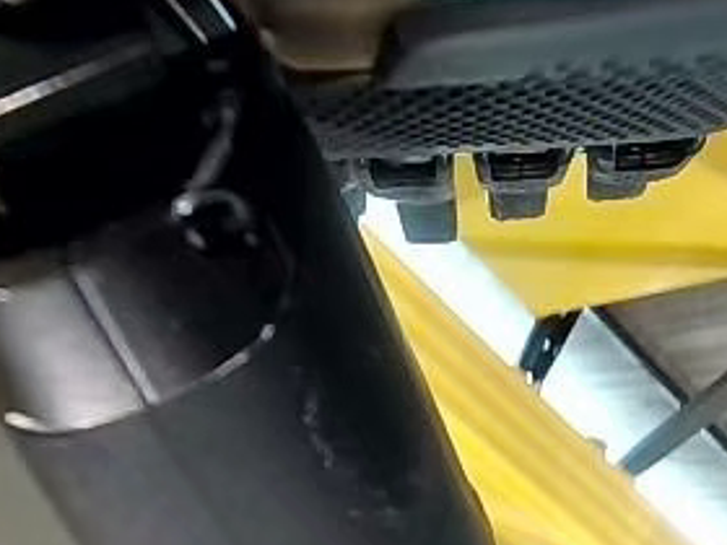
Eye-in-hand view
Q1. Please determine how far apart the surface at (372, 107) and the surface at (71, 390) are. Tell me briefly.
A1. ~0.035 m

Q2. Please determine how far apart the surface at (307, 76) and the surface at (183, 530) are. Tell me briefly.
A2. ~0.037 m

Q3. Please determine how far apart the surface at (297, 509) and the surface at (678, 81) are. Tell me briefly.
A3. ~0.047 m

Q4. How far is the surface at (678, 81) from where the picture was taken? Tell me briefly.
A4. Estimated at 0.066 m.

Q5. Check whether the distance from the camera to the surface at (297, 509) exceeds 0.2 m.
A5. Nope.

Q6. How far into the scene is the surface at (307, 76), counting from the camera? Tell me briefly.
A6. Somewhere near 0.067 m.

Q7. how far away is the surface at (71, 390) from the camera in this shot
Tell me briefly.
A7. Roughly 0.056 m.

